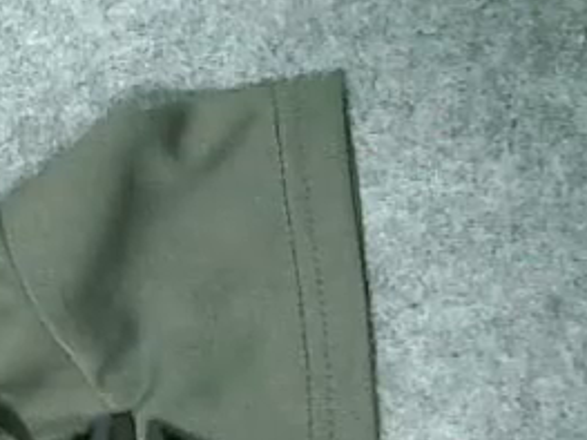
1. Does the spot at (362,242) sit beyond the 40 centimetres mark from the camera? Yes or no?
no
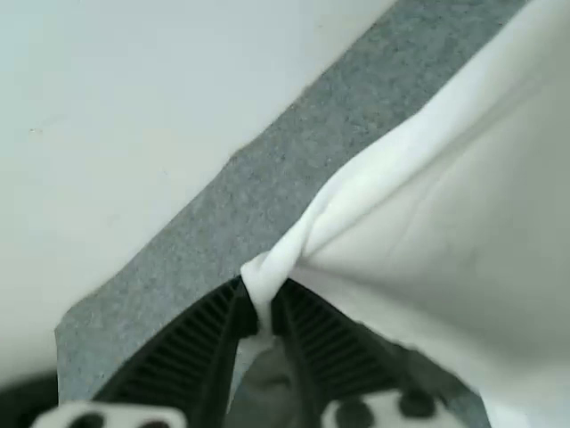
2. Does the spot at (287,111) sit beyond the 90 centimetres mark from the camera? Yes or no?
no
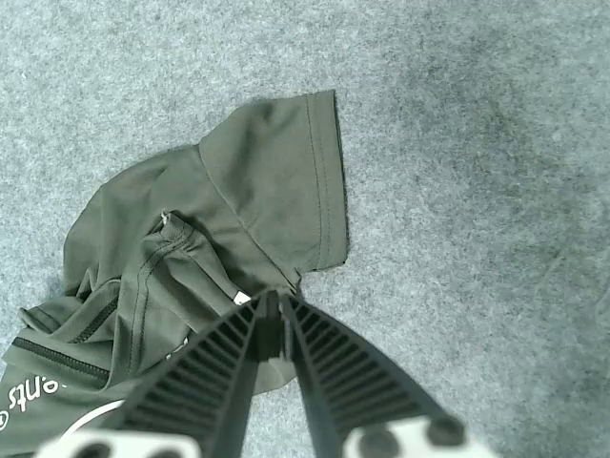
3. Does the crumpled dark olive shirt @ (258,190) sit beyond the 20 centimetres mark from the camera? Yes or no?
yes
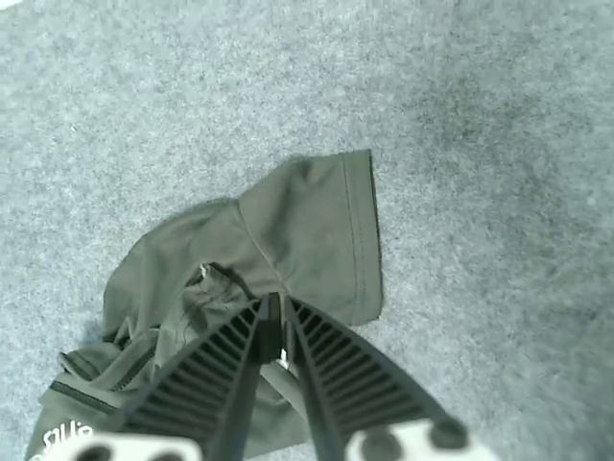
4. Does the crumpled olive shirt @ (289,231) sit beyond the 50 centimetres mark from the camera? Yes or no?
no
